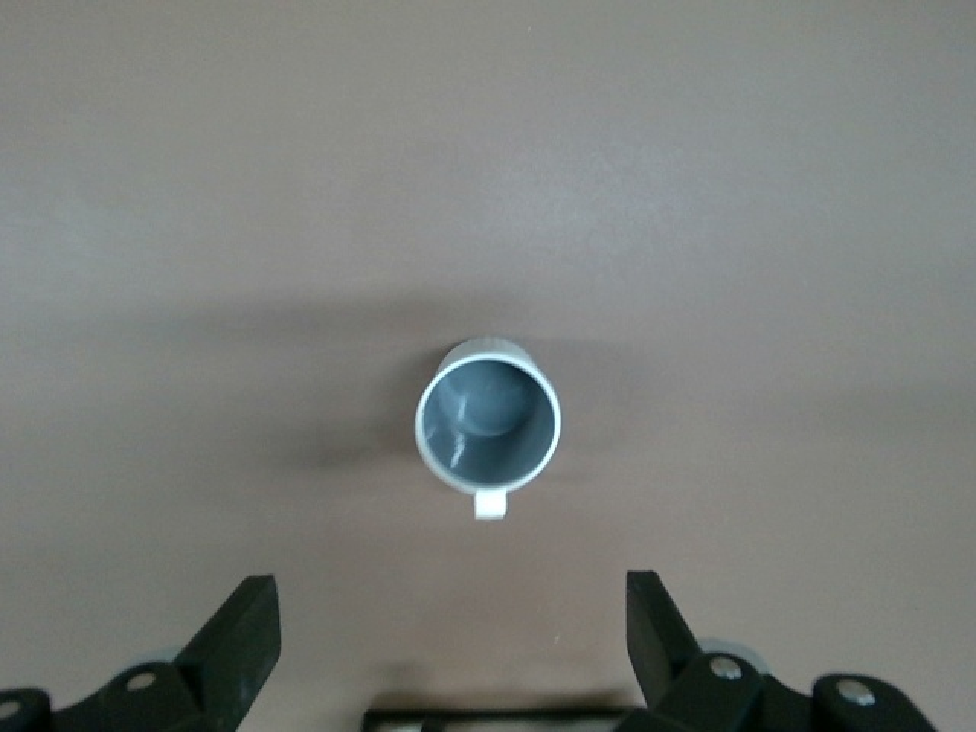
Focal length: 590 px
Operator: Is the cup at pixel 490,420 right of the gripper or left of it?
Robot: Right.
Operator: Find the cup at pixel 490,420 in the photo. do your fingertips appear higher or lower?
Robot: Lower.
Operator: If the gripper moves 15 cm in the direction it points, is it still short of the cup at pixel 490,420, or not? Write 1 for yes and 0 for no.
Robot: 1
